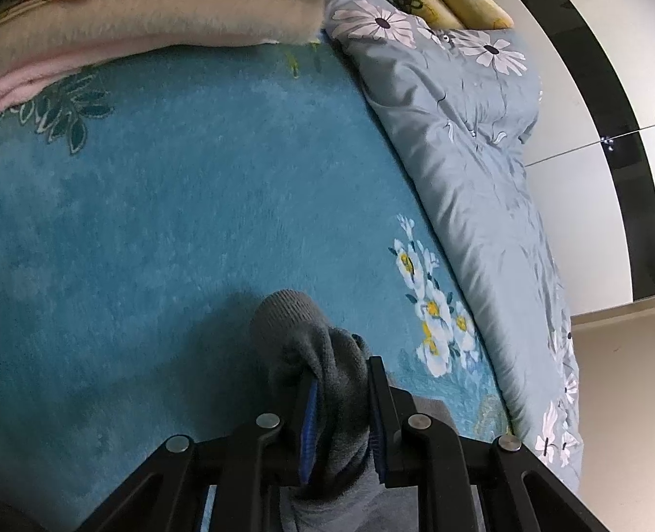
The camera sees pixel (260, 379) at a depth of 7 in.
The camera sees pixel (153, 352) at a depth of 6 in.
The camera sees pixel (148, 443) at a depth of 5 in.
